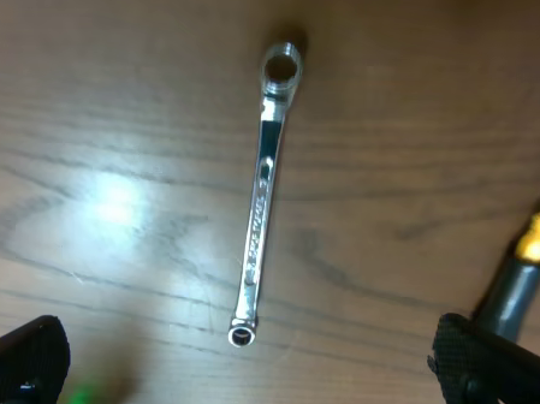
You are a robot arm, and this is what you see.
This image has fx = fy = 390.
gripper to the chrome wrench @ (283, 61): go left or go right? right
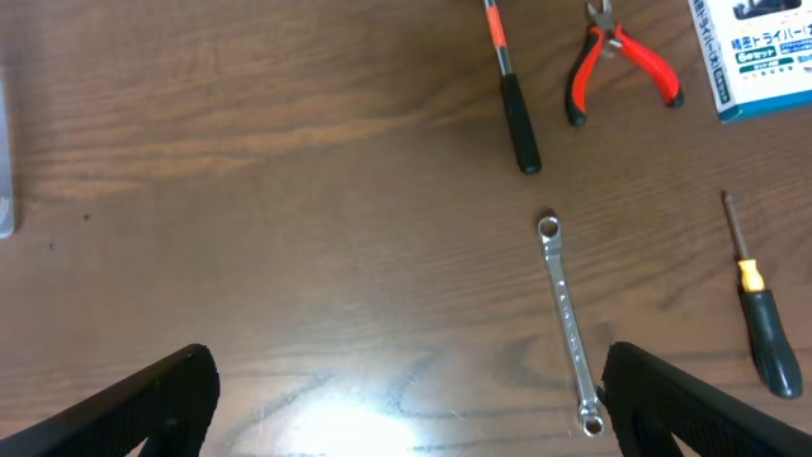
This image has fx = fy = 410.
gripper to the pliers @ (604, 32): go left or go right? right
